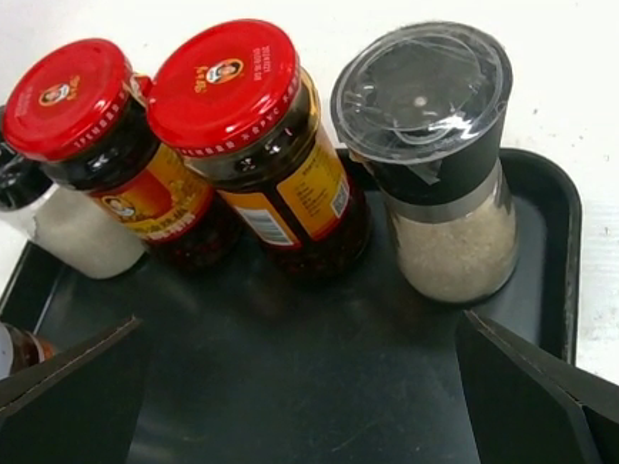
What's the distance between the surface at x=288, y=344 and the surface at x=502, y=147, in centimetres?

Just about 15.7 centimetres.

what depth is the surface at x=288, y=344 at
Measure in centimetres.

I'd estimate 30.9 centimetres.

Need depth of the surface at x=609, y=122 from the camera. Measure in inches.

Its depth is about 12.2 inches.

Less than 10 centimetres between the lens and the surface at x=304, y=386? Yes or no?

no

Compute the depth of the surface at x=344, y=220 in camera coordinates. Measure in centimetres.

Roughly 28.9 centimetres.

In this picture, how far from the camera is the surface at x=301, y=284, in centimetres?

The surface at x=301, y=284 sits about 32.4 centimetres away.

